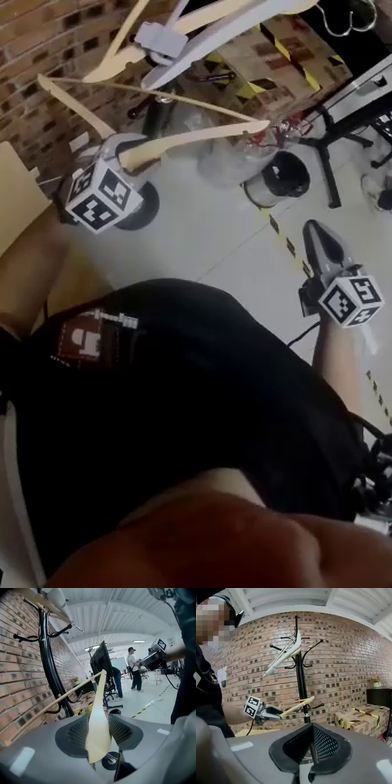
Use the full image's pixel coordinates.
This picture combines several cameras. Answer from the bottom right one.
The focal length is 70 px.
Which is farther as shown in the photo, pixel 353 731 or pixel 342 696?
pixel 342 696

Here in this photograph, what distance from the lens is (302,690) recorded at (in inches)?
18.98

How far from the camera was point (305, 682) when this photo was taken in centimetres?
48.9

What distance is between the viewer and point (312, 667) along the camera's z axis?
0.768 metres

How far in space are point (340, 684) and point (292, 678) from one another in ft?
1.954

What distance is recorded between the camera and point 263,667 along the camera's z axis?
2.731 feet

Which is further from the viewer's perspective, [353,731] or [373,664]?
[373,664]

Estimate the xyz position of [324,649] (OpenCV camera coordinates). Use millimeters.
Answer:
(361, -484, 764)

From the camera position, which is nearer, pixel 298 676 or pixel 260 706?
pixel 260 706

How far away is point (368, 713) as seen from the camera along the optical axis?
41.9 centimetres

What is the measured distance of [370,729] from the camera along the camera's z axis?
0.285m

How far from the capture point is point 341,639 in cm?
74.4

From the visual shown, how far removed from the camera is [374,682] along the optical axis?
0.604 meters

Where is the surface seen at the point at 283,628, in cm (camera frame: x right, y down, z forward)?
(-19.9, -79.8, 83.9)

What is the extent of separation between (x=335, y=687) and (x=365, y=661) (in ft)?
2.469

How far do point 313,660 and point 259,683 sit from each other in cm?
70.7

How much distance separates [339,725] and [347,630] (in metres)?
1.485
